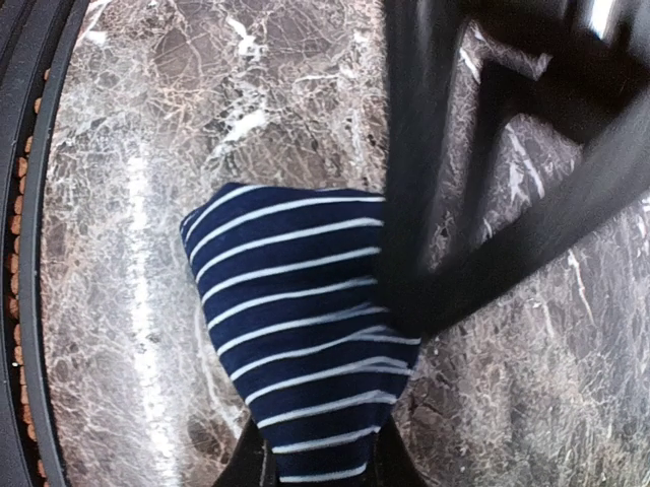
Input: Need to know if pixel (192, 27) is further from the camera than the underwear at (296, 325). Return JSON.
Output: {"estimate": true}
